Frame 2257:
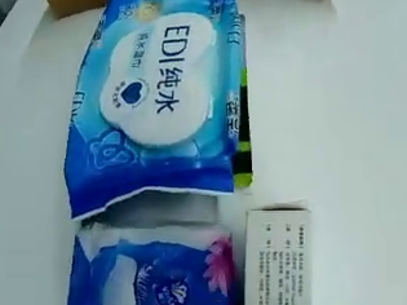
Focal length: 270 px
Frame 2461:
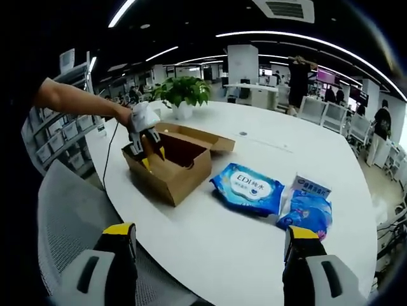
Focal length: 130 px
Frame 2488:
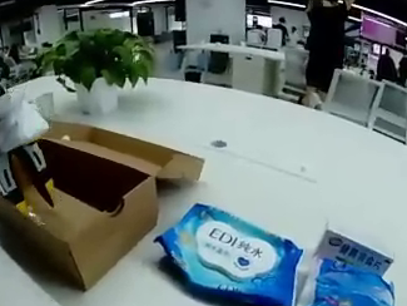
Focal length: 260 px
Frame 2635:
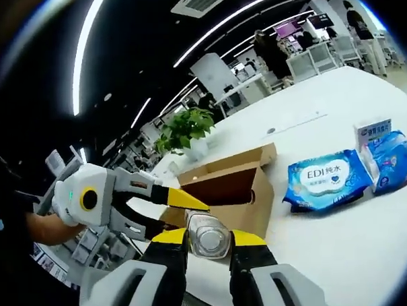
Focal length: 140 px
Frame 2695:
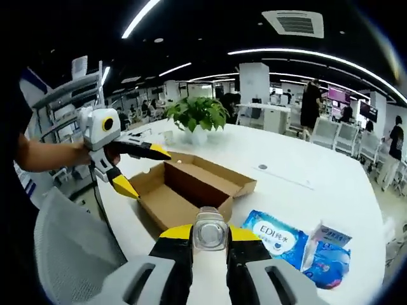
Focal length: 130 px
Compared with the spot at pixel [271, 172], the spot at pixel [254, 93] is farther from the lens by 433 centimeters.
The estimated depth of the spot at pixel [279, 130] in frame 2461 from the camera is 65 centimeters.
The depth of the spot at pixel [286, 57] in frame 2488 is 299 centimeters.
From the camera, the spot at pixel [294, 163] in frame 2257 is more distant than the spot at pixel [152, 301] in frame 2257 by 8 centimeters.
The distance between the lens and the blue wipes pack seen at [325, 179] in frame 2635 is 19 centimeters.
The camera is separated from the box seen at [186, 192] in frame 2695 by 43 centimeters.
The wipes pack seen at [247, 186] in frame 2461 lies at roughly 32 centimeters from the camera.
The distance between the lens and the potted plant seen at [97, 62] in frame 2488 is 72 centimeters.
